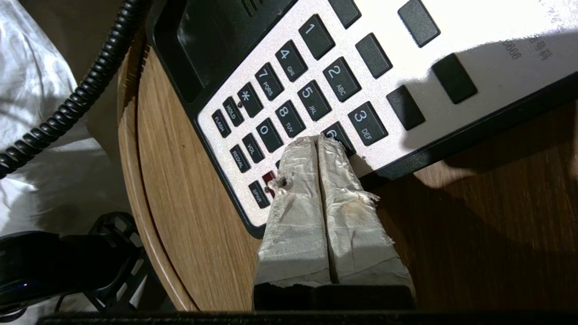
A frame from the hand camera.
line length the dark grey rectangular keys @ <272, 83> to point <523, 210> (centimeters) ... 12.5
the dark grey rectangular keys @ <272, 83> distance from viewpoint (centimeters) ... 13.1
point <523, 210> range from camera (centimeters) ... 12.6
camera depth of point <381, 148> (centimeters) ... 11.0
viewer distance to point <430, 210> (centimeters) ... 14.7
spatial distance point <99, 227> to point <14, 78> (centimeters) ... 26.9
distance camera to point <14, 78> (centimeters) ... 34.4
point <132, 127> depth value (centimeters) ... 25.9
